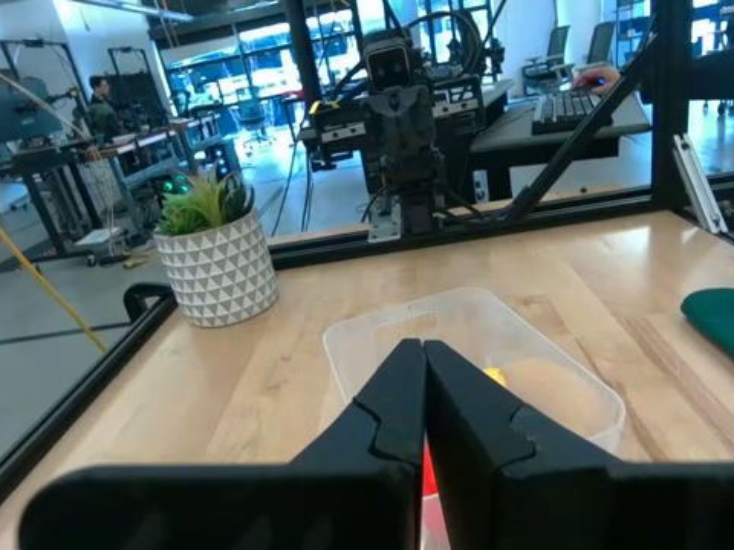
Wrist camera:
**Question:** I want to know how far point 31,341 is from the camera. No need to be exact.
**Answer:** 9 ft.

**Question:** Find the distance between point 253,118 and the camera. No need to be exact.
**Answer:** 15 ft.

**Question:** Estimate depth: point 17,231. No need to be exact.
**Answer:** 14 ft.

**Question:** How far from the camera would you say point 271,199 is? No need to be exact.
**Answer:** 13 ft.

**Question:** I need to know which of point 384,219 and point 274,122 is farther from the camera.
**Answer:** Point 274,122.

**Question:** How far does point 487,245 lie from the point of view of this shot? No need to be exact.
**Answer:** 2 ft.

